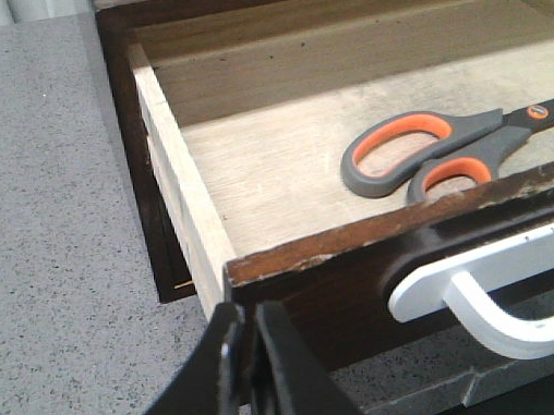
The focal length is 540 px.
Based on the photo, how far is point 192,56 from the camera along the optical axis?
34.9 cm

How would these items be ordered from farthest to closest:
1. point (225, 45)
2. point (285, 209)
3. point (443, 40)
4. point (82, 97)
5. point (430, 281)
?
point (82, 97) → point (443, 40) → point (225, 45) → point (285, 209) → point (430, 281)

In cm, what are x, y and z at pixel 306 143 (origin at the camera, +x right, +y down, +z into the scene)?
(1.7, -3.7, 30.7)

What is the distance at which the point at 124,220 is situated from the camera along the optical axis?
430mm

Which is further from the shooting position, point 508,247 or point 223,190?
point 223,190

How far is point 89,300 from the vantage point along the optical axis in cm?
37.3

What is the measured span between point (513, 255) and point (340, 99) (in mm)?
173

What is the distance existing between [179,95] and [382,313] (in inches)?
7.70

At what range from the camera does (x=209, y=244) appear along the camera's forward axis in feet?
0.58

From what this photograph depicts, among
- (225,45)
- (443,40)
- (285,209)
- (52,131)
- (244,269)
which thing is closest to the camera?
(244,269)

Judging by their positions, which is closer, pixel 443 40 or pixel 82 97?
pixel 443 40

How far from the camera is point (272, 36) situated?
1.210 ft

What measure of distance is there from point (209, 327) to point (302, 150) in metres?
0.21

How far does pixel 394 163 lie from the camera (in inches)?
11.66

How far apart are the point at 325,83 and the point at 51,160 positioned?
277mm

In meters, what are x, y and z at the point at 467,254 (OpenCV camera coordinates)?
(0.063, 0.015, 0.183)

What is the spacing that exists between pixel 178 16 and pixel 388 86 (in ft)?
0.51

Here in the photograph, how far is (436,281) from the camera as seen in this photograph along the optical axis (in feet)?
0.60

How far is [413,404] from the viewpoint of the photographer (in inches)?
13.02

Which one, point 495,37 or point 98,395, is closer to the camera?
point 98,395

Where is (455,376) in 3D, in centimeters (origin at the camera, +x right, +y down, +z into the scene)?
(10.5, 10.0, 33.2)

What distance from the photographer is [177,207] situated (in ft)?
0.73

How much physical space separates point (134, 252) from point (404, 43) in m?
0.25
